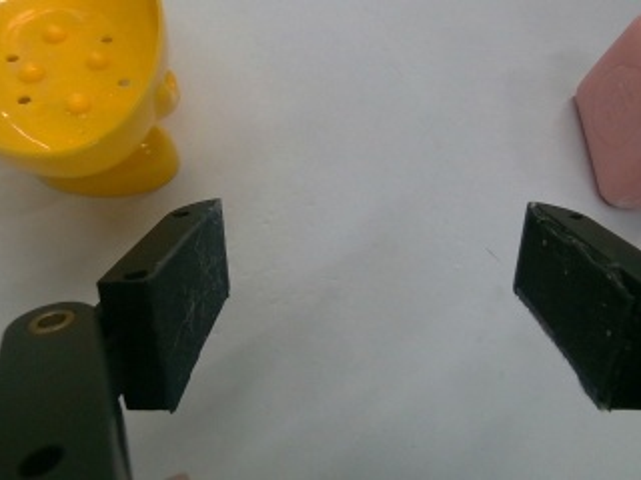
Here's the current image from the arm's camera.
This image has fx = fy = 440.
> Can you see whether the point at [123, 145] or the point at [47, 65] is farther from the camera?
The more distant is the point at [47, 65].
> depth of the point at [377, 265]
It's about 6.4 inches away.
> Depth reading at the point at [457, 79]?
8.7 inches from the camera.
> What depth does the camera see the point at [633, 261] at?
The depth is 3.0 inches.
> Please tell me the depth of the point at [243, 241] as seen from the camera.
Depth: 6.3 inches.
